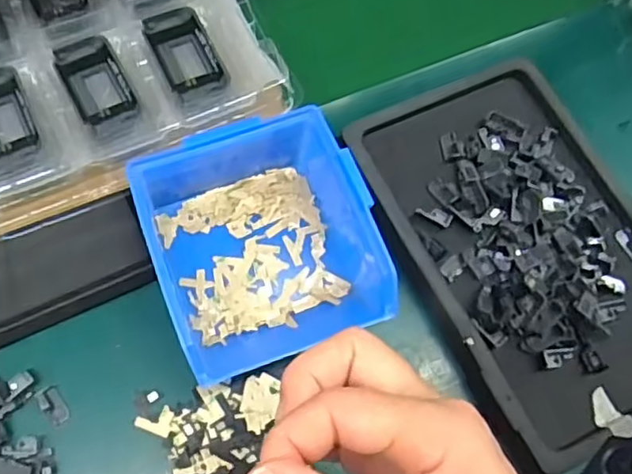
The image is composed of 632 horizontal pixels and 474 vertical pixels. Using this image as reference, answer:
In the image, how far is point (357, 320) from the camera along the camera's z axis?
369 millimetres

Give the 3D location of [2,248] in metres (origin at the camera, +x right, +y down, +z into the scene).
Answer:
(-0.189, 0.007, 0.353)

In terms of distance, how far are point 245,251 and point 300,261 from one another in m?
0.04

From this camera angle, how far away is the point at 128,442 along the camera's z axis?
13.74 inches

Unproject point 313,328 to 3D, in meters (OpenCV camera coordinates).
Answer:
(-0.002, 0.056, 0.374)

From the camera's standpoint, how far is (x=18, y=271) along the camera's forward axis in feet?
1.16

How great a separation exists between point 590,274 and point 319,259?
171mm

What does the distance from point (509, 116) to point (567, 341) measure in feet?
0.51

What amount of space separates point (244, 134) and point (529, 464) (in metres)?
0.25

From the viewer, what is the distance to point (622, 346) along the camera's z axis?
1.306 feet

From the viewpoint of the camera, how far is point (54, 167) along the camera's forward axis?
342 mm

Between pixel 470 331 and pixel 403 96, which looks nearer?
pixel 470 331

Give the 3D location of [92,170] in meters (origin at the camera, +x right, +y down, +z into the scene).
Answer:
(-0.133, -0.039, 0.352)

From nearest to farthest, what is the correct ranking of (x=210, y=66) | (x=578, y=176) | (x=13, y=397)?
(x=13, y=397)
(x=210, y=66)
(x=578, y=176)

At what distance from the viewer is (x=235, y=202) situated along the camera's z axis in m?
0.40

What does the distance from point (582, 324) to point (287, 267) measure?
0.603 feet

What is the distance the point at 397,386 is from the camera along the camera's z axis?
0.21 meters

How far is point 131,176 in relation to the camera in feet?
1.11

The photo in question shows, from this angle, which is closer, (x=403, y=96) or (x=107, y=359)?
(x=107, y=359)

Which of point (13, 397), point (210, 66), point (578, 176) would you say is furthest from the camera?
point (578, 176)

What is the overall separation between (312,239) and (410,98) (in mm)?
126

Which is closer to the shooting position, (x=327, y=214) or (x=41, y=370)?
(x=41, y=370)

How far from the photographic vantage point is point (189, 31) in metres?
0.39
